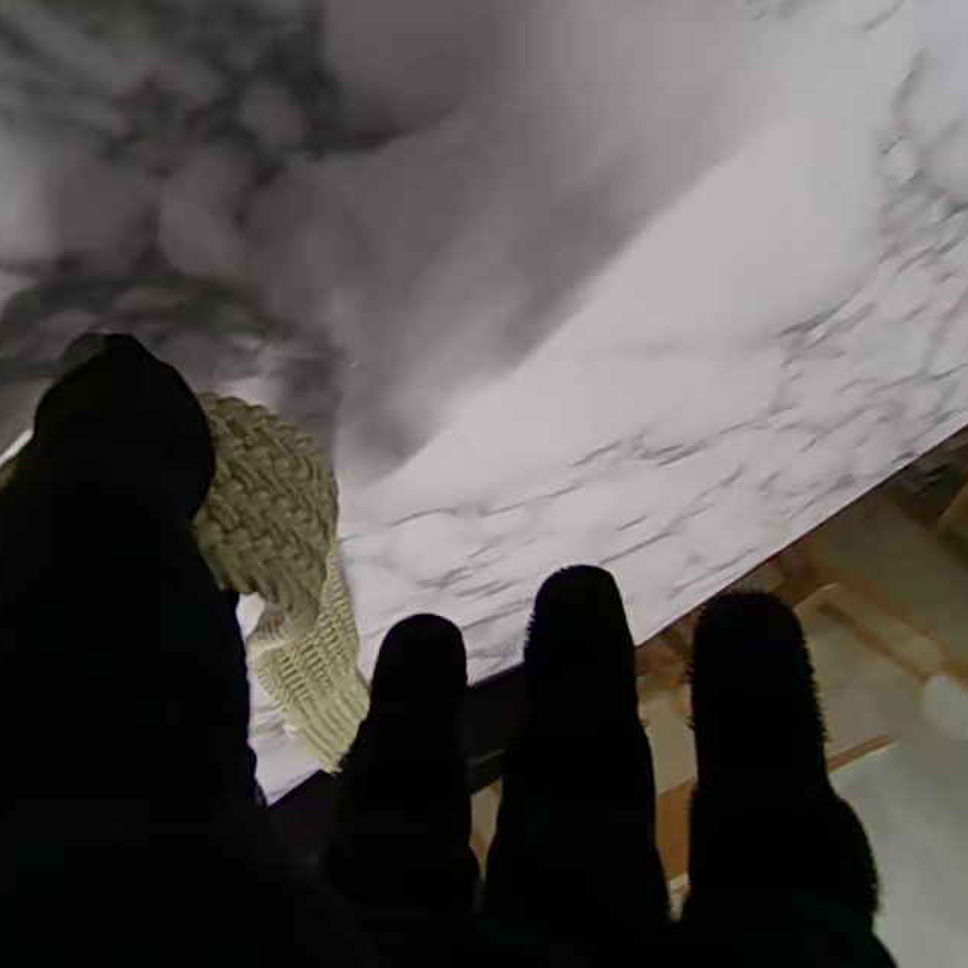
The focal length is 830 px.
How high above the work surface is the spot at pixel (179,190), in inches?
0.0 inches
